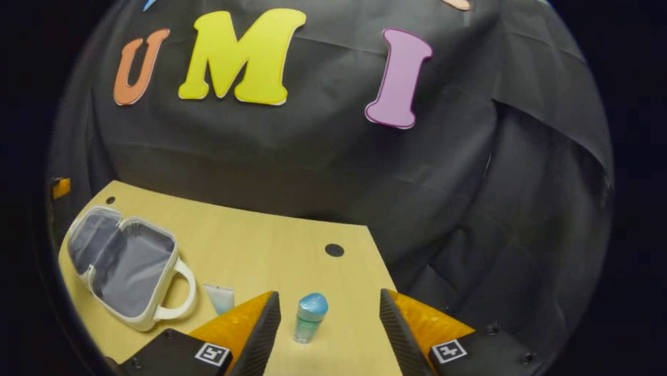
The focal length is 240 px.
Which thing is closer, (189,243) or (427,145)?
(189,243)

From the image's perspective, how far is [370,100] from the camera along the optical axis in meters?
0.64

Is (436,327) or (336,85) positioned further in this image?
(336,85)

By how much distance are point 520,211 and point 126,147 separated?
4.306ft

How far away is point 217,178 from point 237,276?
362 mm

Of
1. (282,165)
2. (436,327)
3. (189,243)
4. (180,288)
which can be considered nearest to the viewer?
(436,327)

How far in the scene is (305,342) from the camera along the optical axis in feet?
1.19

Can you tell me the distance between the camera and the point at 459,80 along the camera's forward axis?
637mm

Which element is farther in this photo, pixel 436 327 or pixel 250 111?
pixel 250 111

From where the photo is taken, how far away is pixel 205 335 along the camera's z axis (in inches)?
3.11

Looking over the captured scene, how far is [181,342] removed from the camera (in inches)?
2.47

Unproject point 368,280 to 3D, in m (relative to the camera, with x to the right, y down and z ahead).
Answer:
(0.094, 0.269, 0.592)

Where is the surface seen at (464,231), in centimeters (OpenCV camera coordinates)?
(51.4, 17.8, 84.7)

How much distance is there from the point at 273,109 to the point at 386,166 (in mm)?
383

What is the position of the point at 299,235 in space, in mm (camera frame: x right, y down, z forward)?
(-100, 158, 707)

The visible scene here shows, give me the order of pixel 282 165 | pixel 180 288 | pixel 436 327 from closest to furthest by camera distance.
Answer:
pixel 436 327 < pixel 180 288 < pixel 282 165

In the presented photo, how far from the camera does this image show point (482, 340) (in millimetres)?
64

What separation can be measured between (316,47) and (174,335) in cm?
70.6

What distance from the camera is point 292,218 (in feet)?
2.58

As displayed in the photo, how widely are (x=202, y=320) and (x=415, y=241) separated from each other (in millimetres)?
790

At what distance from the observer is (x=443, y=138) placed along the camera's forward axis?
2.362 ft

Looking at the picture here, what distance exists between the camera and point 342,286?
550 millimetres

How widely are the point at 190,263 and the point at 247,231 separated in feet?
0.69
